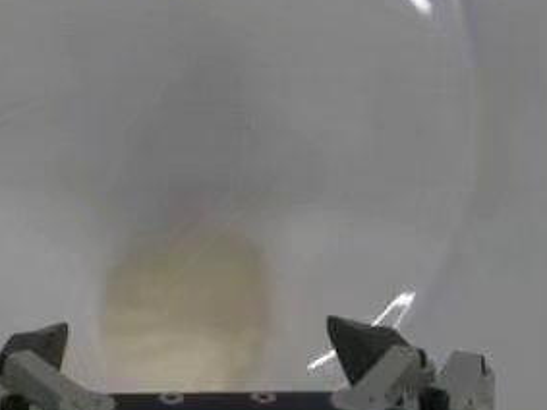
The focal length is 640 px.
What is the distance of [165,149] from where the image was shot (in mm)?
298

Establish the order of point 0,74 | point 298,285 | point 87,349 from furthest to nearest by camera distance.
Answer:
1. point 298,285
2. point 87,349
3. point 0,74

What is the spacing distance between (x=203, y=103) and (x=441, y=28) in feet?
0.425

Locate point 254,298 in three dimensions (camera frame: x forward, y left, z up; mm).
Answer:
(325, 11, -47)

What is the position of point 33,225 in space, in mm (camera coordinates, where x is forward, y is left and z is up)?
(279, 109, -9)

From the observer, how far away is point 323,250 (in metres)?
0.336

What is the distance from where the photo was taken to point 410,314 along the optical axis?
0.362 m

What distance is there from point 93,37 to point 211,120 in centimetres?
6.7

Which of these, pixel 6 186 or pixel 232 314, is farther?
pixel 232 314

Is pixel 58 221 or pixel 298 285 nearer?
pixel 58 221

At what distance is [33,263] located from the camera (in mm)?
282

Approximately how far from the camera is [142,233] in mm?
299

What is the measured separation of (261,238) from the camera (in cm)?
32.2

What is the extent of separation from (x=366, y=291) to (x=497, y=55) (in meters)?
0.145

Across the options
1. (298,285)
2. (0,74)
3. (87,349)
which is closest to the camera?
(0,74)

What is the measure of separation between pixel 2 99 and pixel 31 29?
0.109 feet

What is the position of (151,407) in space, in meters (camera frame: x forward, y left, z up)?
(0.160, 0.031, -0.051)

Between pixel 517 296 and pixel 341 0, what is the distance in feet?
0.642

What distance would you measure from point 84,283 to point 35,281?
2.2 cm

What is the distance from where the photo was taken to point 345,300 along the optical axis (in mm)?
345

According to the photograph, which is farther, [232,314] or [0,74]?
[232,314]

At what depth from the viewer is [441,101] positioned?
1.141ft

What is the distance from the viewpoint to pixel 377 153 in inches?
13.38
